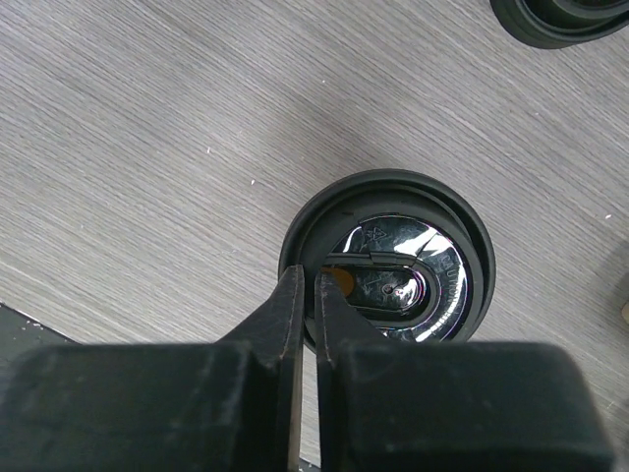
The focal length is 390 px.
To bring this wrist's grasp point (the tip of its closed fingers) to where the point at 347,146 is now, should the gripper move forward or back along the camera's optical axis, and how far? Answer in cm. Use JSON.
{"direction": "forward", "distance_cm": 10.2}

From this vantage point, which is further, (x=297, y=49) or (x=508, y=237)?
(x=508, y=237)

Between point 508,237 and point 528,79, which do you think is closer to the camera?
point 528,79

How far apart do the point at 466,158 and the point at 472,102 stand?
0.036 meters

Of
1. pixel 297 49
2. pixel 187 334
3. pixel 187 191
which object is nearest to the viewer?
pixel 297 49

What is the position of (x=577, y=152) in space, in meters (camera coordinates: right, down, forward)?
(0.176, -0.056, 0.257)

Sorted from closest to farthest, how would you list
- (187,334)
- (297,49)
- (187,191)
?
(297,49)
(187,191)
(187,334)

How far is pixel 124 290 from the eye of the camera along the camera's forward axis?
0.272 m

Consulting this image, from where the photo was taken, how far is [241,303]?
0.277 meters

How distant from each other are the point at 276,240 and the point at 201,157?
0.241 ft

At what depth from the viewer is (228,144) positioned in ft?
0.815

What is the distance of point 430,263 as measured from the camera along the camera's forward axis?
147 mm

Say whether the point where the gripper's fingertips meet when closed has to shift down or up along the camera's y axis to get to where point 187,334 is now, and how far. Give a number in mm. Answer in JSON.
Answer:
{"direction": "down", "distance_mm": 55}

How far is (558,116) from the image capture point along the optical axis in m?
0.250

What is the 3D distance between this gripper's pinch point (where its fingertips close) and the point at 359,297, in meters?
0.021

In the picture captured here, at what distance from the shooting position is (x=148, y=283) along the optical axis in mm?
271

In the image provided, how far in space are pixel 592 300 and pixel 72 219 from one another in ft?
1.239

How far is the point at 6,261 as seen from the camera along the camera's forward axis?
264mm

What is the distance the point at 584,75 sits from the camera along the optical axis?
0.801ft

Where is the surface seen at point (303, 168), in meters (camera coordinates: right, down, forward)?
(-0.008, -0.044, 0.254)

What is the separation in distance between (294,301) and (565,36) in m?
0.220

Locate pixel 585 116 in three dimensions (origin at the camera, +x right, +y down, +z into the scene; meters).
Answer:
(0.177, -0.078, 0.251)

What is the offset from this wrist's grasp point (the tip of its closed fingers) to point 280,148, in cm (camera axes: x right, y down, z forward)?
(-2.0, -7.4, 10.1)

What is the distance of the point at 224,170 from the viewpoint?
0.253 meters

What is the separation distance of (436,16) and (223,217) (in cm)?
18.5

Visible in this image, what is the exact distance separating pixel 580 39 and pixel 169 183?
0.849 feet

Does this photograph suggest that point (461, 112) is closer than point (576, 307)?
Yes
